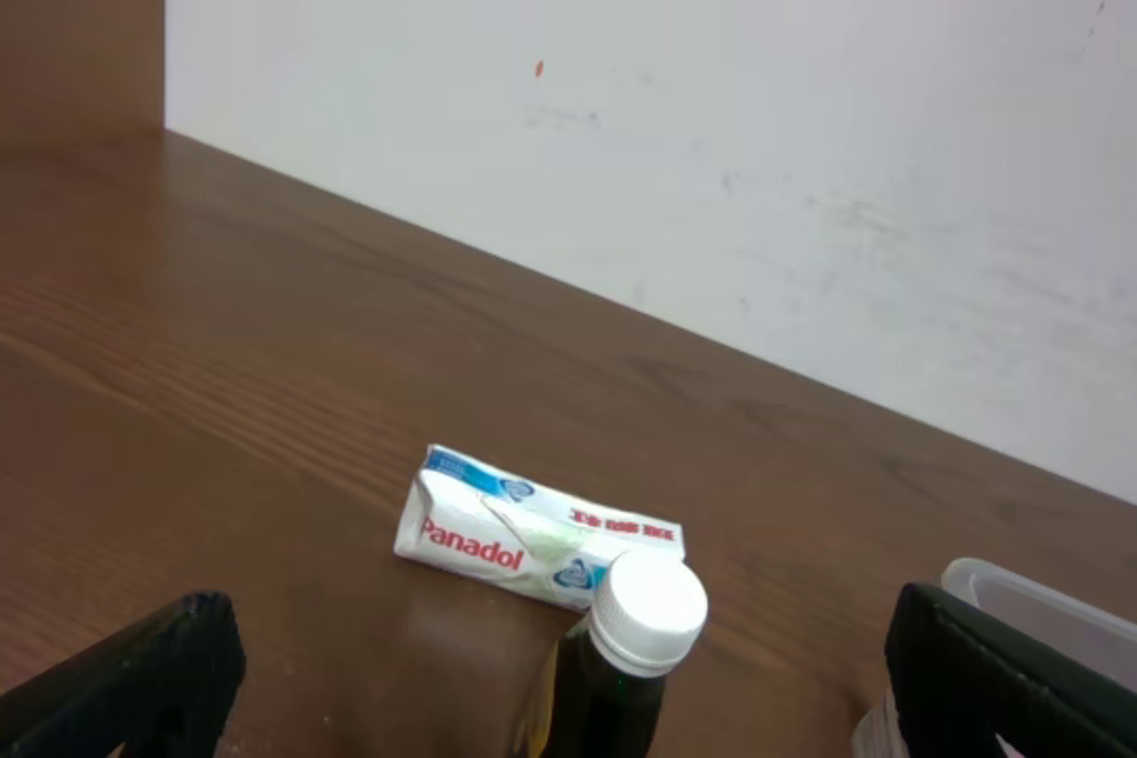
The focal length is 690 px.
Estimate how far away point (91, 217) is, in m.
0.498
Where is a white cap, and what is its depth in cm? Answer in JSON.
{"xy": [649, 611], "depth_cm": 18.3}
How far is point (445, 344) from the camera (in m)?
0.490
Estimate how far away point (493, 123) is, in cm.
59.4
